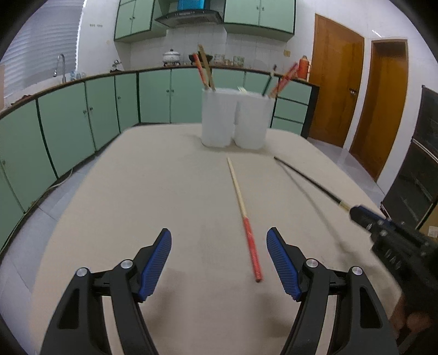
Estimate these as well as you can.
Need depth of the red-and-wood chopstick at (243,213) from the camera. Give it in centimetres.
20.1 cm from the camera.
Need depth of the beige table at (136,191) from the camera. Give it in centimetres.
22.1 cm from the camera.
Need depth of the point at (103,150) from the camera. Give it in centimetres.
137.6 cm from the camera.
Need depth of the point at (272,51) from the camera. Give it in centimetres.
168.3 cm from the camera.
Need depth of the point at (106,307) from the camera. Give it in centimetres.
8.7 cm from the camera.
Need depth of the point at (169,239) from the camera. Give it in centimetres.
10.7 cm from the camera.
